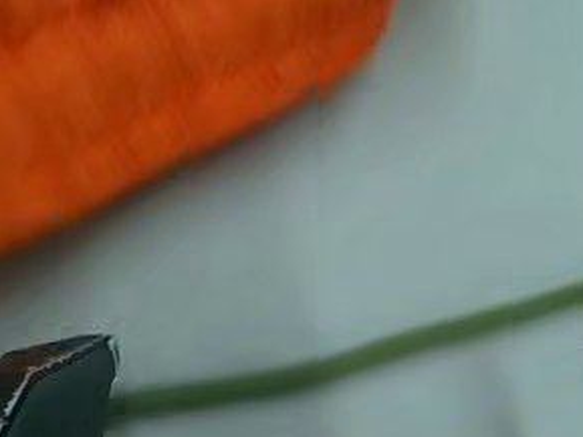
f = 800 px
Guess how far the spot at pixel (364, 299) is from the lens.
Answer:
About 14.6 centimetres.
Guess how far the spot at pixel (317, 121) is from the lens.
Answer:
About 15.8 centimetres.
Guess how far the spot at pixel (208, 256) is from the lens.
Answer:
About 13.6 centimetres.
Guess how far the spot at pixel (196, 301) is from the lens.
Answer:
About 13.2 centimetres.
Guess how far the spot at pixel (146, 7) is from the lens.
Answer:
About 12.4 centimetres.
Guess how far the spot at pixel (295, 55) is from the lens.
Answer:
About 14.1 centimetres.
